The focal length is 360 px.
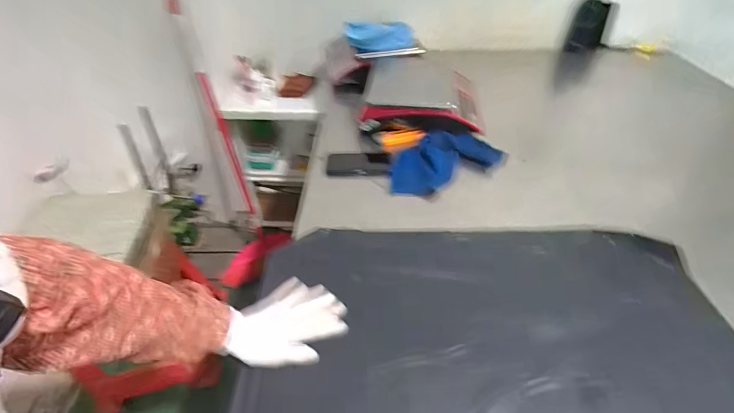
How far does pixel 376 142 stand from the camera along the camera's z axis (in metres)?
0.89

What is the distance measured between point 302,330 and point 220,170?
105.3 cm

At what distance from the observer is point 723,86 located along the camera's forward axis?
1193 millimetres

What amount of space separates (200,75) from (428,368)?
44.19 inches

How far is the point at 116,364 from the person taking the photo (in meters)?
1.01

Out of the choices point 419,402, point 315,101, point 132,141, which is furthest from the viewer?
point 132,141

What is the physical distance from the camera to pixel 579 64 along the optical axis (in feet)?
3.68

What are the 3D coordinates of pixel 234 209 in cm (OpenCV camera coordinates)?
(-57.7, 1.5, 154.9)

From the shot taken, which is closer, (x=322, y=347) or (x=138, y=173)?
(x=322, y=347)

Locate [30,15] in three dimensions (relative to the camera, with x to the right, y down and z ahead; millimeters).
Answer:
(-980, -555, 1039)

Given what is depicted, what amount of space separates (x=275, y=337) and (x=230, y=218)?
1.17 metres

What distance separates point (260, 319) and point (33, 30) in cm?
119.2

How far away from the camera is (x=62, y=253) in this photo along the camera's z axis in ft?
1.09

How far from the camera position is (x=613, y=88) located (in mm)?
1214

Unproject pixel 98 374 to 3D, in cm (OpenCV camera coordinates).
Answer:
(-74.5, 46.6, 99.0)

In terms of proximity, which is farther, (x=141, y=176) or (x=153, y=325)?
(x=141, y=176)

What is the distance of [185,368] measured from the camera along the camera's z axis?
1.12 m

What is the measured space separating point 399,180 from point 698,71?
115.6 cm

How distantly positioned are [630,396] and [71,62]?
61.85 inches

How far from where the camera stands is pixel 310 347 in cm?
51.7

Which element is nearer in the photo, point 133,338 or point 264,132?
point 133,338

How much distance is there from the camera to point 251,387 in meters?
0.47

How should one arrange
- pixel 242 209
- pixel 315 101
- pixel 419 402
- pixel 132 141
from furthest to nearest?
pixel 242 209, pixel 132 141, pixel 315 101, pixel 419 402
